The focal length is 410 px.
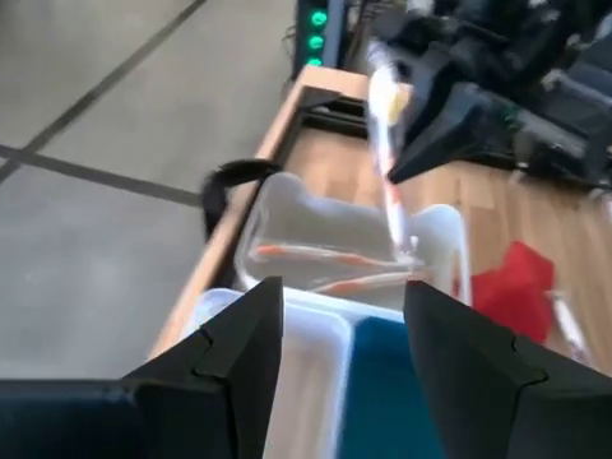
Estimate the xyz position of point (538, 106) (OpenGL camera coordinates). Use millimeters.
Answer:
(133, 70, -233)

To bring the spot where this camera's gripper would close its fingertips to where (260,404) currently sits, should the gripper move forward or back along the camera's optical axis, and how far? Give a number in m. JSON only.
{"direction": "back", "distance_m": 0.032}

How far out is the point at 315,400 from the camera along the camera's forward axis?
0.349 m

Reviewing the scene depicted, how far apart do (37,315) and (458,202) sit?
1342 millimetres

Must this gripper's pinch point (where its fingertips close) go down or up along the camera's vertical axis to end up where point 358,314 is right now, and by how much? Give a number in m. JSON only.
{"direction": "down", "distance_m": 0.048}

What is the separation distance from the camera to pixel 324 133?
0.606 m

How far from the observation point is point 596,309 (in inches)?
17.16

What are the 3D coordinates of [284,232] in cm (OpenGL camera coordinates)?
(-2.1, -0.3, -42.4)

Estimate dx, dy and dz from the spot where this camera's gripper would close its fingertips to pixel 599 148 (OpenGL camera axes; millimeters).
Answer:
(149, 64, -112)

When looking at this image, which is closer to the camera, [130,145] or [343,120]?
[343,120]

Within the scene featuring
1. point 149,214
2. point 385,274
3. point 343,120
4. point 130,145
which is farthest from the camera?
point 130,145

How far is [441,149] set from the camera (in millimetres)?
274

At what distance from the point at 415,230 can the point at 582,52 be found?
0.217 m

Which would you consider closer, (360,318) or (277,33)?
(360,318)

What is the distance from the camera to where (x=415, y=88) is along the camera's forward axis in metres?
0.280

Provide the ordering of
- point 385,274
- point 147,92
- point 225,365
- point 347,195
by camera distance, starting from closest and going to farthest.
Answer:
point 225,365
point 385,274
point 347,195
point 147,92

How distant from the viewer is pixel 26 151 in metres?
1.813

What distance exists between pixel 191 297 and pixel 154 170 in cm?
153.6

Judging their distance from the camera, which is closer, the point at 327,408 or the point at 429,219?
the point at 327,408

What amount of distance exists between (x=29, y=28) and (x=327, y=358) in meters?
3.087

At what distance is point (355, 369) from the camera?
1.218 ft

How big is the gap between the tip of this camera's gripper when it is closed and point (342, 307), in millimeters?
225

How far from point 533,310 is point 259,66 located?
2.359 metres

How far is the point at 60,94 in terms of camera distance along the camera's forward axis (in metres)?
2.122

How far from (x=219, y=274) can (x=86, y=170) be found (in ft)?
5.321

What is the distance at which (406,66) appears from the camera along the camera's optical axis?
0.957 feet

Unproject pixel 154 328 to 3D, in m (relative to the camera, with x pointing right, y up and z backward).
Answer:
(-0.481, -0.315, -1.313)
